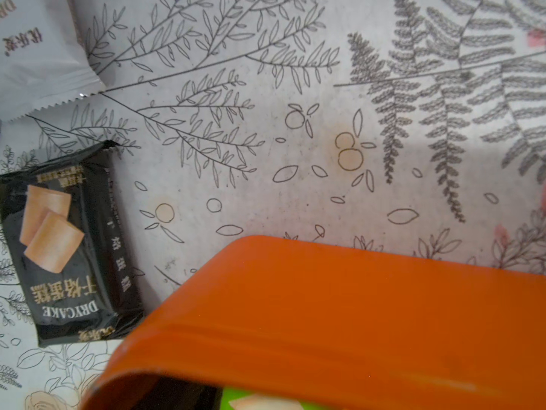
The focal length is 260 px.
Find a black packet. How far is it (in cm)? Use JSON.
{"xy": [86, 303], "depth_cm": 10.2}
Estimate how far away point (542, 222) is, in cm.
8.6
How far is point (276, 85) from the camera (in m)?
0.09
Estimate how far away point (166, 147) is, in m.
0.10
